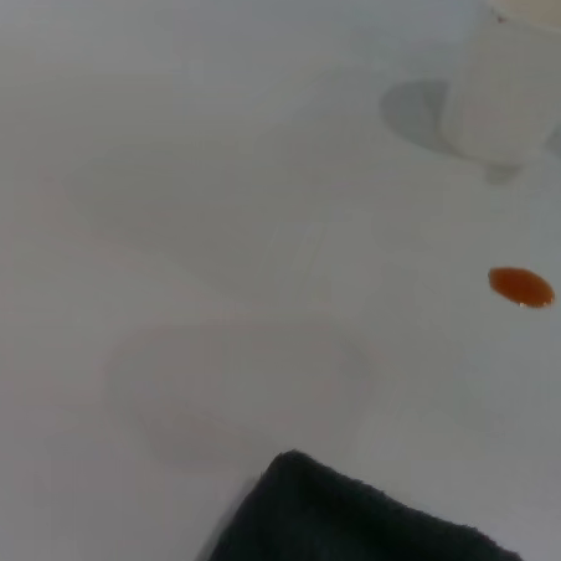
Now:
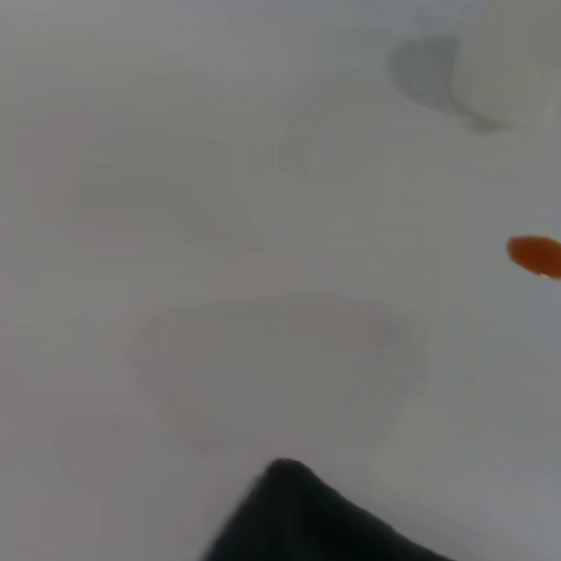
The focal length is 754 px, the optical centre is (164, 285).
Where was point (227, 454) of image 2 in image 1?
[231, 456]
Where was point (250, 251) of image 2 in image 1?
[253, 272]
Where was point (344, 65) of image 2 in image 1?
[343, 103]
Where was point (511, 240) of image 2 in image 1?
[493, 271]
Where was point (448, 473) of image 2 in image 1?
[431, 480]
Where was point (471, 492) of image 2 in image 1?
[451, 497]
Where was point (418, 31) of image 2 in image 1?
[412, 75]
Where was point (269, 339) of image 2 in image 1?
[270, 353]
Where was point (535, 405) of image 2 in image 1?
[511, 422]
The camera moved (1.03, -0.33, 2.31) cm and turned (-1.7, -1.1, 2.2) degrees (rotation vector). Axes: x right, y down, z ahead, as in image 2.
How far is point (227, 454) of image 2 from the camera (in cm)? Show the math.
In image 1: (231, 456)
Lens distortion: small
Without the rotation = (231, 456) rotated by (1.7, 1.1, -2.2) degrees = (251, 430)
Parallax in x = 251 - 227 = 24 px
Pixels from centre = 251 - 164 = 87 px
Depth = (focal length · move right - pixels from centre · move ahead) / parallax = (754 · 1.03 - 87 · 2.31) / 24 = (776.62 - 200.97) / 24 = 575.65 / 24 = 24.0 cm
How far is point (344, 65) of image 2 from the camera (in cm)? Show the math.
In image 1: (343, 103)
Lens distortion: small
Without the rotation = (343, 103) rotated by (1.7, 1.1, -2.2) degrees = (352, 71)
Parallax in x = 352 - 344 = 8 px, too small to triangulate
Depth by eye ≈ 39.6 cm
